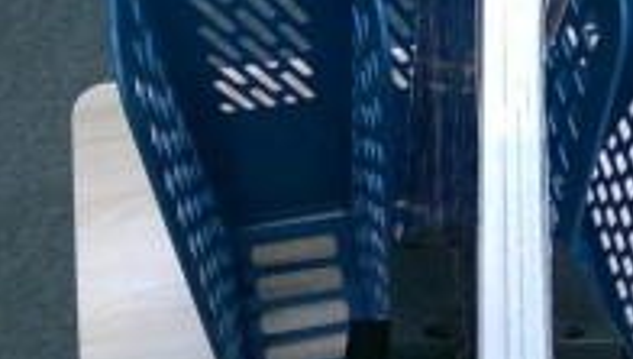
The glossy red-covered magazine located at column 511, row 189 lies at a distance from the surface at column 11, row 292 of about 1204 mm.
The surface at column 343, row 72 lies at a distance from the surface at column 59, row 325 of about 902 mm.
The surface at column 27, row 173 lies at a distance from the surface at column 301, row 253 of about 901 mm.
The surface at column 92, row 143 lies at a distance from the surface at column 528, row 130 of about 503 mm.
The depth of the glossy red-covered magazine located at column 511, row 189 is 74 mm.
